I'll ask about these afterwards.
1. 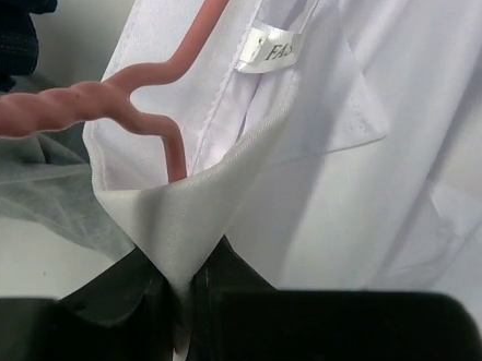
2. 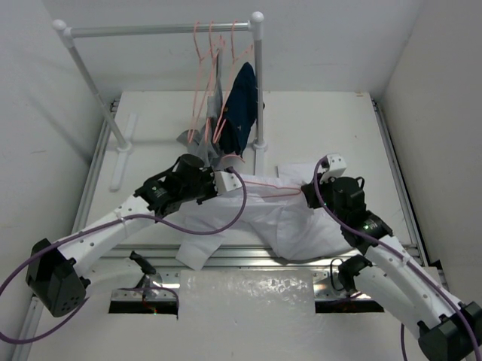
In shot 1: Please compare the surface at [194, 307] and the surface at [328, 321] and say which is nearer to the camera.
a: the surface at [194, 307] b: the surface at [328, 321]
b
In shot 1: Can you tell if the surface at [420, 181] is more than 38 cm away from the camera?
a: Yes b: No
b
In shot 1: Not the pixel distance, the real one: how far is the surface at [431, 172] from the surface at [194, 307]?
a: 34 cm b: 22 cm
b
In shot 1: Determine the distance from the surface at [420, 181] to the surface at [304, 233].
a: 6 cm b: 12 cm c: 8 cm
c
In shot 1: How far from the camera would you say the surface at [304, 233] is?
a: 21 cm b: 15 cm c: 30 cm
c
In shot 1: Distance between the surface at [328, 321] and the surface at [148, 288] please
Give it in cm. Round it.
6 cm.
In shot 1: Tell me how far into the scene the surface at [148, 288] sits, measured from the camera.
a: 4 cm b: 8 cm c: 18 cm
b
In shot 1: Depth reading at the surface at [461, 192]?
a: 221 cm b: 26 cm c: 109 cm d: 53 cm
b
